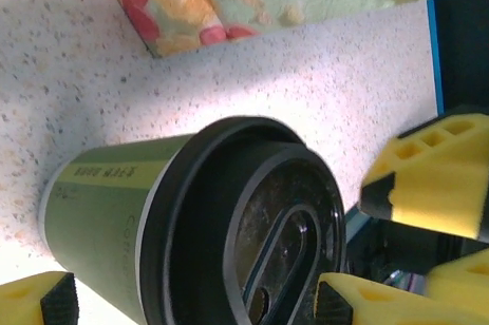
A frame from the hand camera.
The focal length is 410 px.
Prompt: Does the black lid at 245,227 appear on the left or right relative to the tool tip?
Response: right

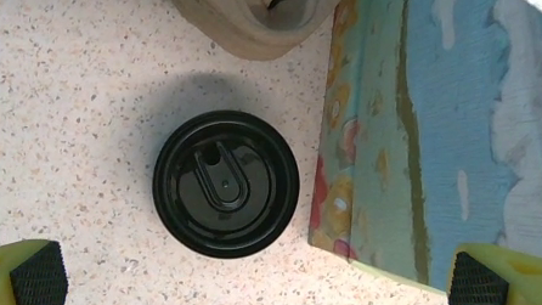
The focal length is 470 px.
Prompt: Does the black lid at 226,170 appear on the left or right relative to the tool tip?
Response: left

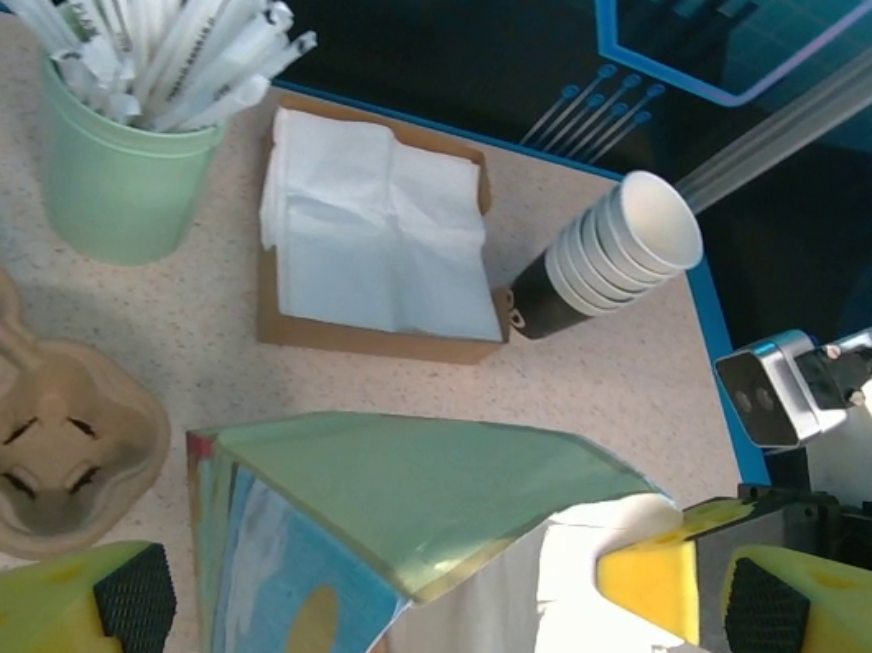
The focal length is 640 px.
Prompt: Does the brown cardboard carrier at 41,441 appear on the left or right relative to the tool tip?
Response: left

